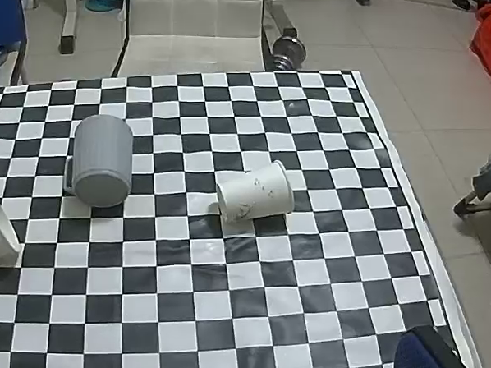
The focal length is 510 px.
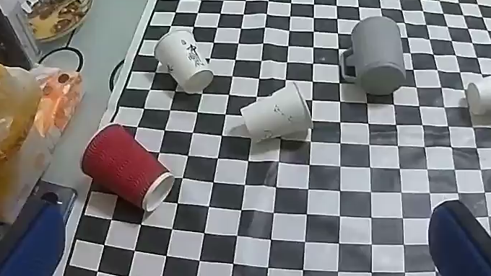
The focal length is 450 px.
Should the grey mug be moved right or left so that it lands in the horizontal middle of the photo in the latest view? left
